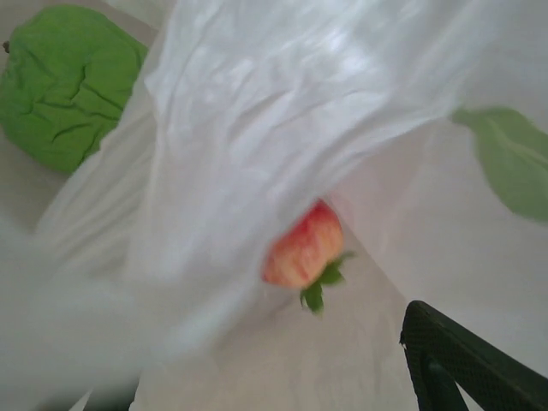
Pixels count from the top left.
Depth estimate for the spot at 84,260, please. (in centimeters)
The distance between the lens and the spot at 84,260 is 16.8 centimeters.
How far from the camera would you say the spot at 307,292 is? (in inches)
The spot at 307,292 lies at roughly 8.8 inches from the camera.
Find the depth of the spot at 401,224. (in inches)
The spot at 401,224 has a depth from the camera of 11.5 inches.
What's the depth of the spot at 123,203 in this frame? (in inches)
The estimated depth of the spot at 123,203 from the camera is 7.0 inches.
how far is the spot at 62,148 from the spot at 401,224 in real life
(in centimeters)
Measured in 3D, the distance from the spot at 401,224 to the spot at 62,148 is 25.7 centimeters.
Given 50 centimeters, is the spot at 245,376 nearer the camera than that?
Yes
